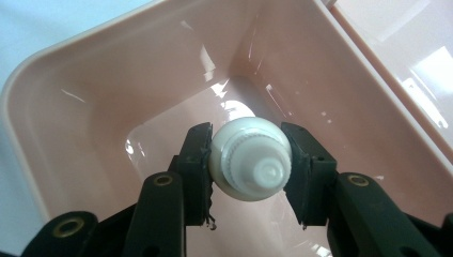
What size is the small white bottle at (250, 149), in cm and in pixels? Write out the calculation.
Actual size ≈ 3.0 cm
Endpoints: (250, 117), (250, 201)
Apparent size = 201 - 117 = 84 px
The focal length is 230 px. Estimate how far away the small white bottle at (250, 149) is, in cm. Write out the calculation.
Distance from the camera = focal length * actual size / apparent size = 230 * 3.0 / 84 = 8.2 cm
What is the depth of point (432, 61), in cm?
25.6
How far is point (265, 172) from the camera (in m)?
0.074
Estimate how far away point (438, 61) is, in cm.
25.6
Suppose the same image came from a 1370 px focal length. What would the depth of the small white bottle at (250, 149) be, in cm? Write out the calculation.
Distance from the camera = focal length * actual size / apparent size = 1370 * 3.0 / 84 = 48.9 cm
